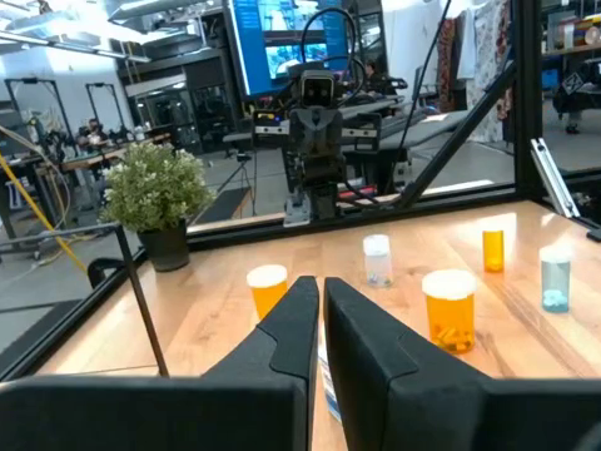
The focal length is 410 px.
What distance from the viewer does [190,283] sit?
25.10 inches

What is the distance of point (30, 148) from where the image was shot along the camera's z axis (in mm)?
3950

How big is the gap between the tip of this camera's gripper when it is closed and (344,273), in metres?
0.471

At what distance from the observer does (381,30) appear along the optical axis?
5.037 m

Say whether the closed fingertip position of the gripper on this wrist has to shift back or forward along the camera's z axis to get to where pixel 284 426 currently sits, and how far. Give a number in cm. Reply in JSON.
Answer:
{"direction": "back", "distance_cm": 7.4}

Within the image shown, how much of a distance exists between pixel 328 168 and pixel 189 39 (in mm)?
4492

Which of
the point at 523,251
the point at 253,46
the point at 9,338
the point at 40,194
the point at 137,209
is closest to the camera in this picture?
the point at 523,251

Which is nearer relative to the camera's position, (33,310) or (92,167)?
(33,310)

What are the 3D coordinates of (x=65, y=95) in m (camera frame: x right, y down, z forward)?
(-2.691, -1.484, 4.495)

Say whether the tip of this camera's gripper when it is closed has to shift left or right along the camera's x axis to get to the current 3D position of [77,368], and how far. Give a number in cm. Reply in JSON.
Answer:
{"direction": "left", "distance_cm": 26.3}

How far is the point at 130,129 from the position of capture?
464.3cm

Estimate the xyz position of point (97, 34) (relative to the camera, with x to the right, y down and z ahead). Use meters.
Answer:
(-2.251, -2.110, 4.358)

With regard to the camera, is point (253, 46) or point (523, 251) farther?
point (253, 46)

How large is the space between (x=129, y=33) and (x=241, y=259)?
4689mm

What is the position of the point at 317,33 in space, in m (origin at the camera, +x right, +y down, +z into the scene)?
(0.065, -0.771, 1.636)

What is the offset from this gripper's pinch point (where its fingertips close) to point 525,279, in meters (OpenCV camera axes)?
(0.255, 0.043, 0.371)

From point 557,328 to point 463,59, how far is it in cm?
576.0

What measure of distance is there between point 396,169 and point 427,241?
0.646 metres

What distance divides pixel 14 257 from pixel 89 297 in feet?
14.210

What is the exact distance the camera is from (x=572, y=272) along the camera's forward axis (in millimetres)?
479

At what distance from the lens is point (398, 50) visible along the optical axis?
5103 millimetres

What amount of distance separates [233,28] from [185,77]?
3405 mm

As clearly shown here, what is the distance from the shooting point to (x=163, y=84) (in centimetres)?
458.6

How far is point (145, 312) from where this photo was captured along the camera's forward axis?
1.087 feet

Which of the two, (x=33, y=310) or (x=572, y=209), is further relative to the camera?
(x=33, y=310)

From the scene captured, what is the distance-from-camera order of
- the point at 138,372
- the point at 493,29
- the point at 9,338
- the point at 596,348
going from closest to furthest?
the point at 596,348
the point at 138,372
the point at 9,338
the point at 493,29

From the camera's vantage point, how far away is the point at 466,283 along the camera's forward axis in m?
0.363
